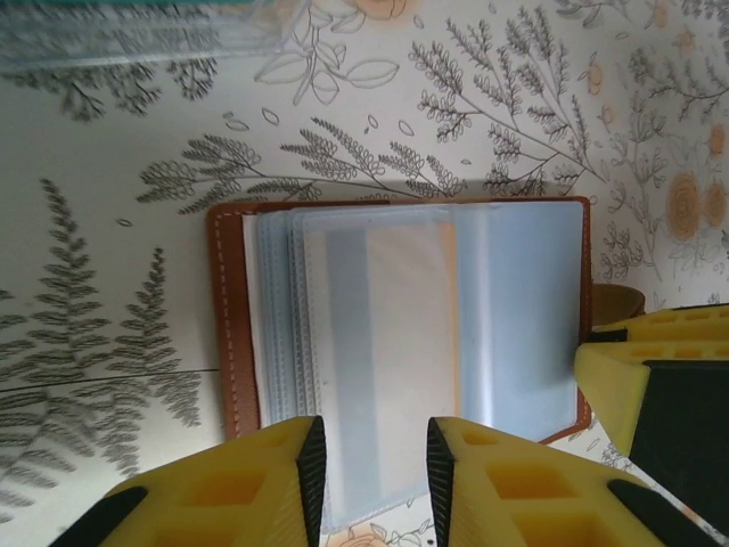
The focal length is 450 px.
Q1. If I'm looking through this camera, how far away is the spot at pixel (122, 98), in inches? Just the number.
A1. 4.3

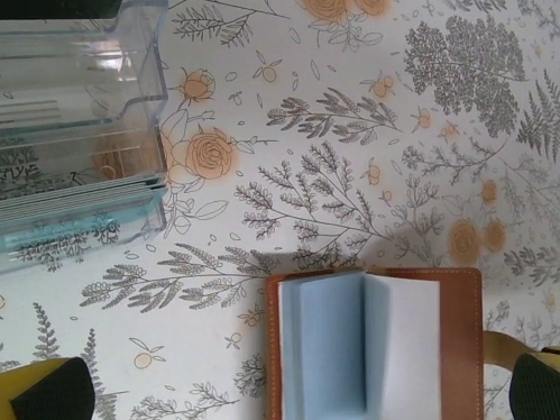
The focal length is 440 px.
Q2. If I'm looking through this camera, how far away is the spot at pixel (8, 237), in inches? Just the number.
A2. 7.9

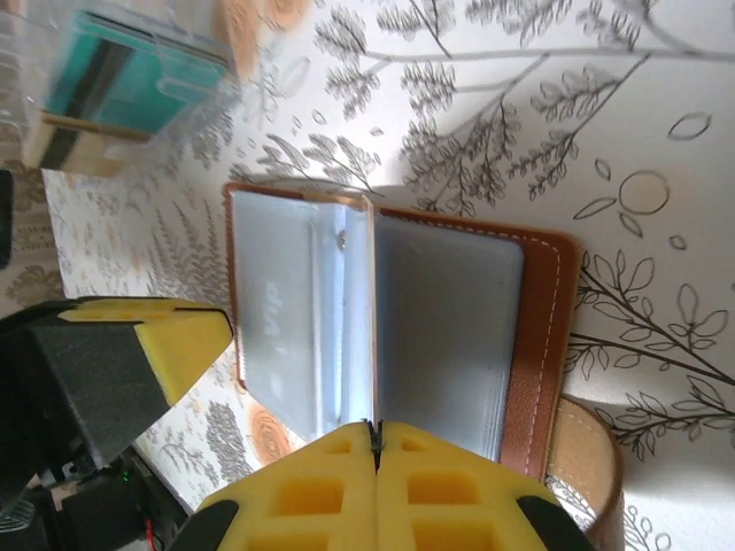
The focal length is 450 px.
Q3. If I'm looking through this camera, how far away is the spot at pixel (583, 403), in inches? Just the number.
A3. 4.2

